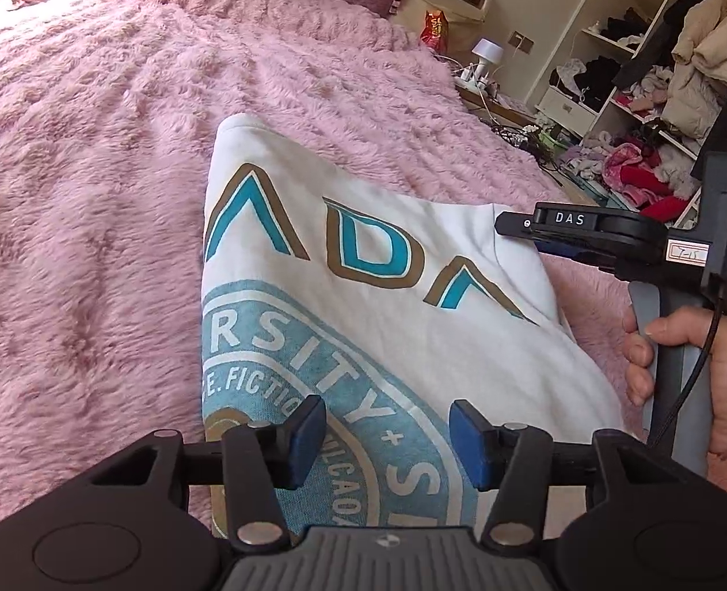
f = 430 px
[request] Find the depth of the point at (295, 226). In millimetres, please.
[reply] Approx. 232 millimetres
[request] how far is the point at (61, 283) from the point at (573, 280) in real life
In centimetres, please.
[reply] Approx. 46 centimetres
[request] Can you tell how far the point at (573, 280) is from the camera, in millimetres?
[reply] Approx. 428 millimetres
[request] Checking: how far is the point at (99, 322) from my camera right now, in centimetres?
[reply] Approx. 18 centimetres
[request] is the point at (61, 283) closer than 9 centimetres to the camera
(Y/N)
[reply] N
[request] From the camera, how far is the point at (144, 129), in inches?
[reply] Approx. 14 inches
